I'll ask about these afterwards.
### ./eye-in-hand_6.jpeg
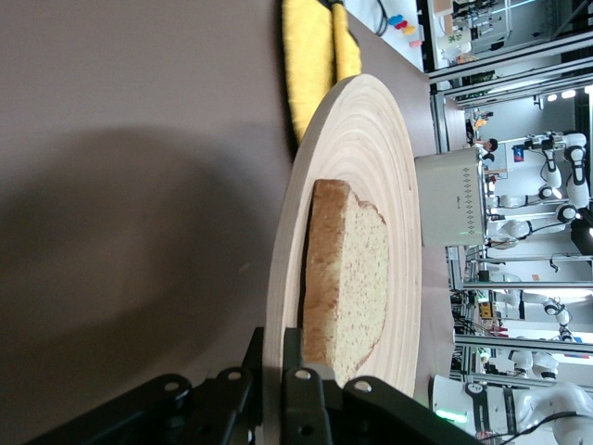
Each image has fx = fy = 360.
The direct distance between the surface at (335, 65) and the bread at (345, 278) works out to 15.6 inches.
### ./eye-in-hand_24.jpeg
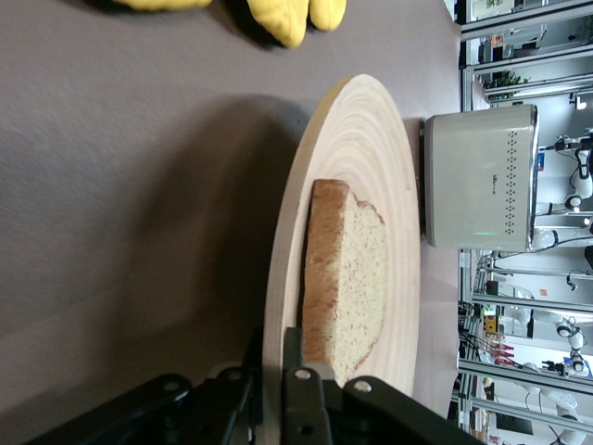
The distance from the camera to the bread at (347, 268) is 7.2 inches.
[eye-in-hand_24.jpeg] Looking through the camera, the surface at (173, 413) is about 4.2 inches away.
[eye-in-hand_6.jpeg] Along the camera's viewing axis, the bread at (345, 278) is 7.1 inches out.
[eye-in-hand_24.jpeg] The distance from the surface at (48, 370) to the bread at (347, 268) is 5.1 inches.
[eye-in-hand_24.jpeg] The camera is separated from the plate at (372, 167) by 10.5 inches.
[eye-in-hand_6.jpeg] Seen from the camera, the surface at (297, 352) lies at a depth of 5.4 inches.
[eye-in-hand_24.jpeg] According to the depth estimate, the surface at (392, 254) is 12.5 inches from the camera.
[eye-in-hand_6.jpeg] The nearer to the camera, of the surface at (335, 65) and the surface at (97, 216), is the surface at (97, 216).
